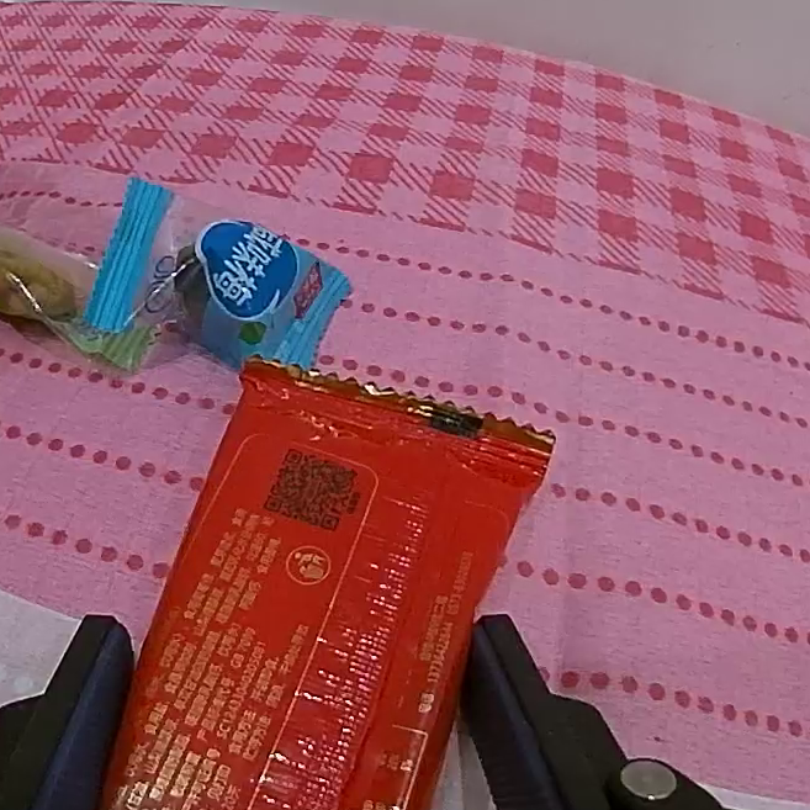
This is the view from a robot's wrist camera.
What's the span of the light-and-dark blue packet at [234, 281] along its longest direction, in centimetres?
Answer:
Around 5.3 centimeters, longest side.
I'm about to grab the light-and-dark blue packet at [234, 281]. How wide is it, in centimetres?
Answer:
Roughly 2.9 centimeters.
